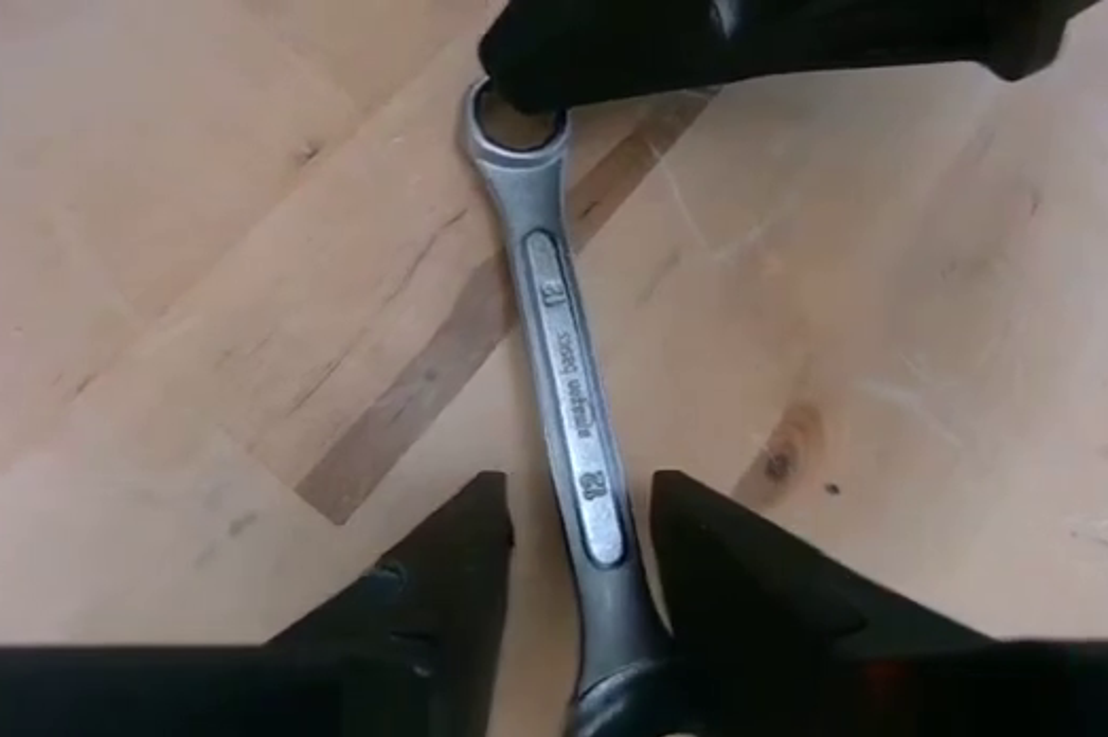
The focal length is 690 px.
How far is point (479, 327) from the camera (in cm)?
9.5
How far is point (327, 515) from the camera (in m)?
0.087
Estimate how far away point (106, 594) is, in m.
0.089
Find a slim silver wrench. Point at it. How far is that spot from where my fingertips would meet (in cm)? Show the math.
Where the fingertips would meet: at (580, 508), depth ≈ 11.0 cm
Slim silver wrench: at (626, 642), depth ≈ 8.5 cm
Forward = object depth − fingertip depth = 8.5 − 11.0 = -2.5 cm
Right of the fingertips ≈ 0.3 cm
Down from the fingertips ≈ 1.2 cm
Total distance = √(forward² + right² + down²) = √((-2.5)² + 0.3² + 1.2²) = 2.8 cm
